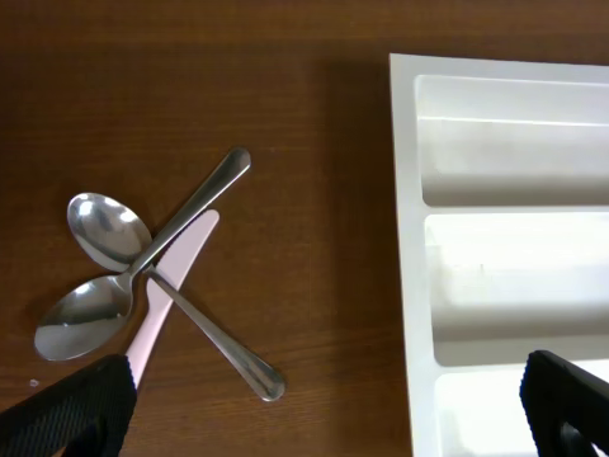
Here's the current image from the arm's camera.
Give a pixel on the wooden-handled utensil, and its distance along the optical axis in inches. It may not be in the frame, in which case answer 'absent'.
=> absent
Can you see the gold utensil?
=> no
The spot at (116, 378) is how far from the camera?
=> 3.6 inches
